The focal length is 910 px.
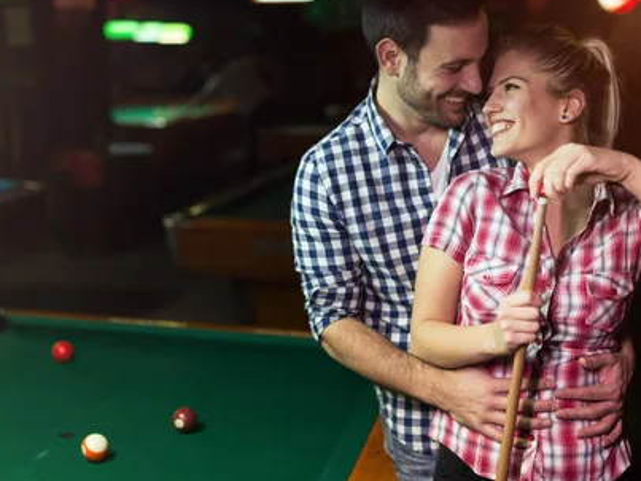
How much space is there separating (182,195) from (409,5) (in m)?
5.96

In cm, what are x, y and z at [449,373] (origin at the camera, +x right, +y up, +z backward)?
(21, -22, -149)

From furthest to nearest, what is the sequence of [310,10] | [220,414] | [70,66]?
[310,10] > [70,66] > [220,414]

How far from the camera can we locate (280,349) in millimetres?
2535

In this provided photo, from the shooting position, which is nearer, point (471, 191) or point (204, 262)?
point (471, 191)

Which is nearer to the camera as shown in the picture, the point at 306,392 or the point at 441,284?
the point at 441,284

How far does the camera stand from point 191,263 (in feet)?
12.3

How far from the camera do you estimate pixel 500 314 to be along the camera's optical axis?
128 cm

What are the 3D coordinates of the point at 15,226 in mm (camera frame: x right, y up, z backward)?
(-1333, 59, -3944)

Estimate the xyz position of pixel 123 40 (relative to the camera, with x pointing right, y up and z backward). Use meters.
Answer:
(-2.20, 2.23, -10.06)

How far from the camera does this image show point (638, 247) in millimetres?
1415

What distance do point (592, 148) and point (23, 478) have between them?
48.2 inches

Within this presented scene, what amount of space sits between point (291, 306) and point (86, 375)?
175 cm

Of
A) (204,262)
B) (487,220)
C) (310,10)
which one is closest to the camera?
(487,220)

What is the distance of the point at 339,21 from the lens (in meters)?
8.50

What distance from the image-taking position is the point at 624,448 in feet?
4.84

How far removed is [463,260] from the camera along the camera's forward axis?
141 cm

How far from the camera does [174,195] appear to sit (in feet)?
24.2

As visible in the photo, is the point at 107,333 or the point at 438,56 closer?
the point at 438,56

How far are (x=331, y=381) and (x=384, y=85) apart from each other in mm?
832

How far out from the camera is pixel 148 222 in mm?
6972

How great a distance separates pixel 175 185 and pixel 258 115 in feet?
4.05

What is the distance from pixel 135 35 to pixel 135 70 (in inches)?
17.5
